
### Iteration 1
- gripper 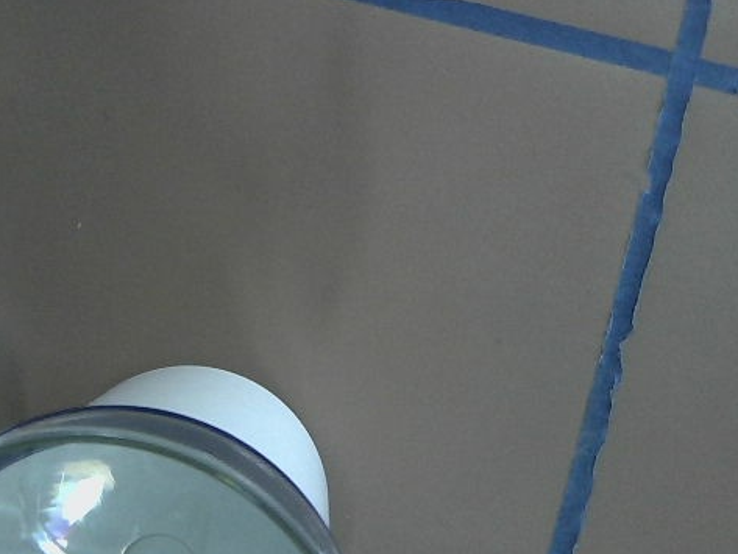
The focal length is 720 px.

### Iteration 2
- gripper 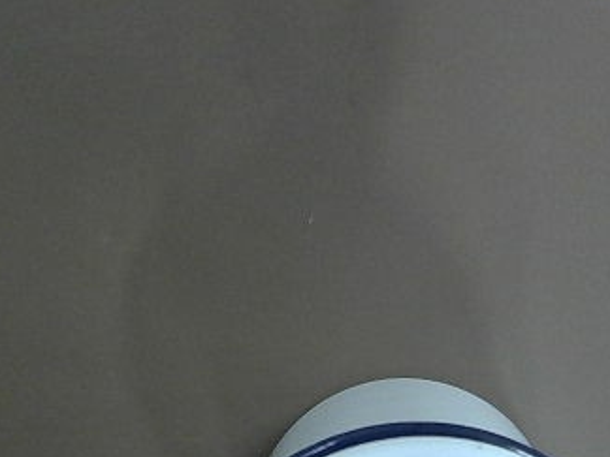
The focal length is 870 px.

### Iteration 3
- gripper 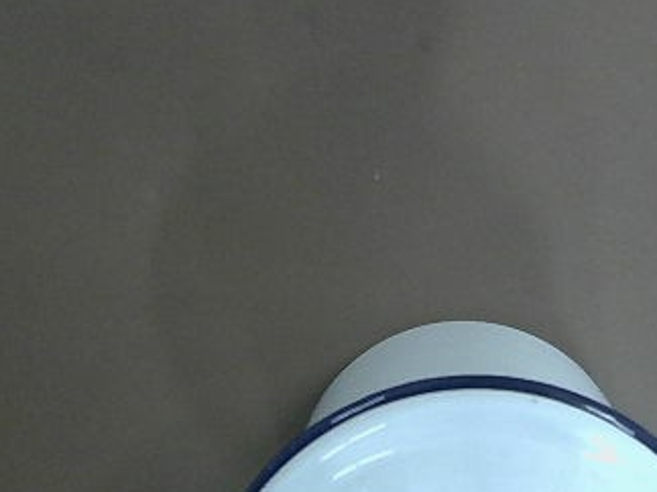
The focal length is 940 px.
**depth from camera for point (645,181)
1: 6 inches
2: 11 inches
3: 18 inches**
2

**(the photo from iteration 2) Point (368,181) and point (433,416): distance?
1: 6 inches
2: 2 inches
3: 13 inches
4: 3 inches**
4

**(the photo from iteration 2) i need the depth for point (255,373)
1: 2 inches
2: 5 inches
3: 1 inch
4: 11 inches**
4

